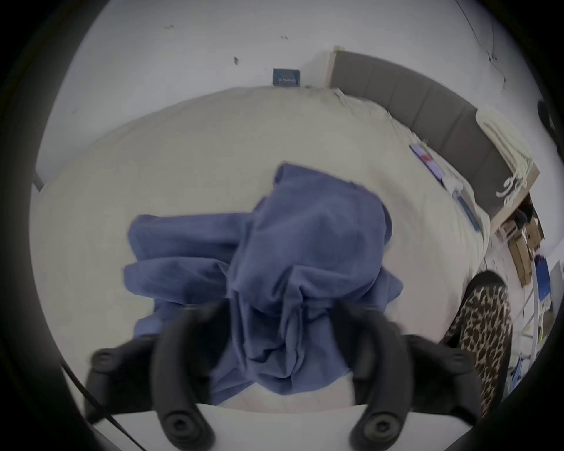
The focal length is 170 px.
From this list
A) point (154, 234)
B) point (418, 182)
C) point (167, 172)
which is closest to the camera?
point (154, 234)

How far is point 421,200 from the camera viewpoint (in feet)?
0.95

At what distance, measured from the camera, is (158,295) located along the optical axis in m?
0.14

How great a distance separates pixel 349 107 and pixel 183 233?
0.74 metres

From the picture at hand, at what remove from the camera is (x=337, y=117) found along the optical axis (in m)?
0.46

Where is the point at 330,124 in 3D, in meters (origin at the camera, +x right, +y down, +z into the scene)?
(0.138, -0.295, 0.412)

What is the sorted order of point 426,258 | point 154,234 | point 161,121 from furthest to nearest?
point 161,121 → point 426,258 → point 154,234

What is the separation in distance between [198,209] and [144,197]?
0.383 feet

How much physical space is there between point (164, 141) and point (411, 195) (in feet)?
1.95

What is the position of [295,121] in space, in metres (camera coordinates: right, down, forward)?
(0.036, -0.282, 0.394)

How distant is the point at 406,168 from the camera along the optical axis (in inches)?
13.54

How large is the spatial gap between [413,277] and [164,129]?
2.241 feet

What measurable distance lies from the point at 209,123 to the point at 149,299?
1.420 ft

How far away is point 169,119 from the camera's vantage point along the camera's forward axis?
0.41m

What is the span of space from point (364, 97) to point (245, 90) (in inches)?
23.88

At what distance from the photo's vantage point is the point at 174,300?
0.15 m

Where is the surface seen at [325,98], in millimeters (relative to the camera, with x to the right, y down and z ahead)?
(198, -589, 602)

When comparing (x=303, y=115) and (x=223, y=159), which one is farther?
(x=303, y=115)

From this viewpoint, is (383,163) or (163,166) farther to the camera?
(383,163)

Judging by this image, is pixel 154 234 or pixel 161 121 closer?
pixel 154 234

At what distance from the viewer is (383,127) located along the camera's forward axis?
47.1 cm

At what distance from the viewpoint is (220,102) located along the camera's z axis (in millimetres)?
496

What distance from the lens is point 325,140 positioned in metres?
0.35
